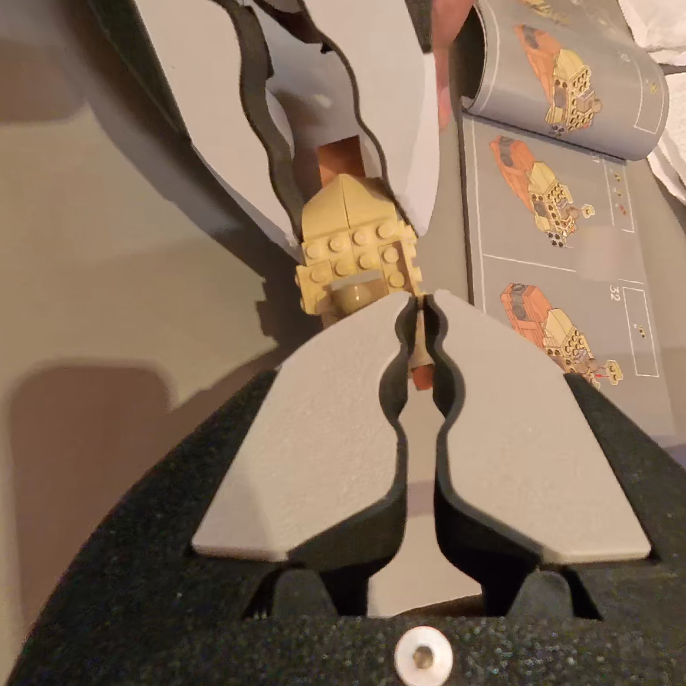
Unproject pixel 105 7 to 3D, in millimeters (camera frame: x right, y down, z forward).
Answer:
(-66, -96, 147)

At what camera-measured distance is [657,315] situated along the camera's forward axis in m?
0.27

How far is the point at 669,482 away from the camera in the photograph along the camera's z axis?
0.07 metres

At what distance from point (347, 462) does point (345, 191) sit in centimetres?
11.0

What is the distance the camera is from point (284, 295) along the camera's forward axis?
21.6 cm

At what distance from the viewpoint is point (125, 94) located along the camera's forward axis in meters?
0.22

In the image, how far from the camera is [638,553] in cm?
5.9

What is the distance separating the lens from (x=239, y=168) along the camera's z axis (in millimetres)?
159

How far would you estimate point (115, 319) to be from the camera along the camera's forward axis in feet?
0.65

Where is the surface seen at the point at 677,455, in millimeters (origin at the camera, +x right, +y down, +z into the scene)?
(190, 64, 243)

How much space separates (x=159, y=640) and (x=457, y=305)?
0.09 metres

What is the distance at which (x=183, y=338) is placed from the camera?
0.661ft

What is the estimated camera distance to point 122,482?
0.18 m

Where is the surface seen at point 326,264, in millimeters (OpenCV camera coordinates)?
(-4, -25, 154)
